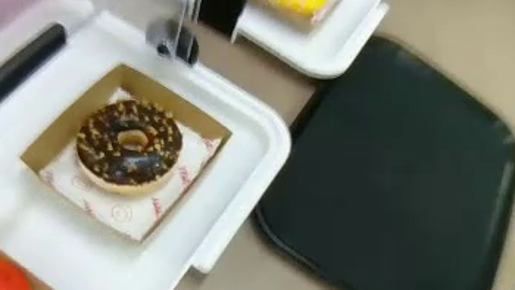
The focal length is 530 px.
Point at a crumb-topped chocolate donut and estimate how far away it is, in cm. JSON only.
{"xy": [130, 143], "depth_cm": 48.1}
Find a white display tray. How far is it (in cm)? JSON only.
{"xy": [21, 215], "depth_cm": 44.4}
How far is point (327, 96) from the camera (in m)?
0.571
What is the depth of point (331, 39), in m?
0.603
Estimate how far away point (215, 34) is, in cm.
58.5
